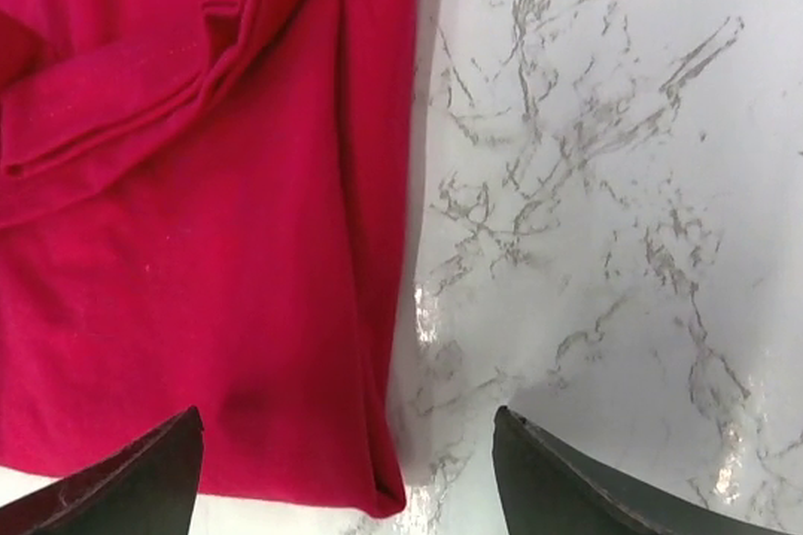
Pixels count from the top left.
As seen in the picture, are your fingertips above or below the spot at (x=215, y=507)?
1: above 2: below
1
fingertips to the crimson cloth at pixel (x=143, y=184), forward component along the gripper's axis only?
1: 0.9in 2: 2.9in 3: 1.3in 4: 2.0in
2
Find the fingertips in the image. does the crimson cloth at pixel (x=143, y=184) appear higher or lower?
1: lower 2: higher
2
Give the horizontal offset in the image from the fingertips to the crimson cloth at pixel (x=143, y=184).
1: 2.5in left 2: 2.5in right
1
